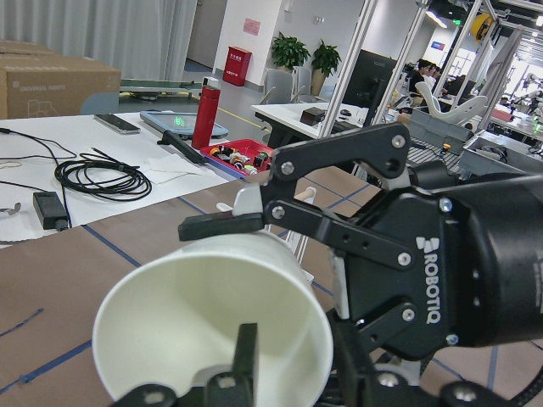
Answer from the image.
Is point (486,336) more remote from the camera than point (141,193)? (Y/N) N
Q: distance between point (268,376) and point (198,348)? 0.037 metres
is the camera less than 0.5 metres away from point (198,348)
(Y/N) Y
Point (268,376) — depth? 0.177 metres
Could you estimate how far point (488,188) is from the camera? 0.171 metres
Distance, point (141,193) to point (488,188)? 0.957 metres
What's the distance from my viewpoint to point (481,212)? 0.162 metres
Tell me the distance between the camera and point (372,172). 0.175 metres
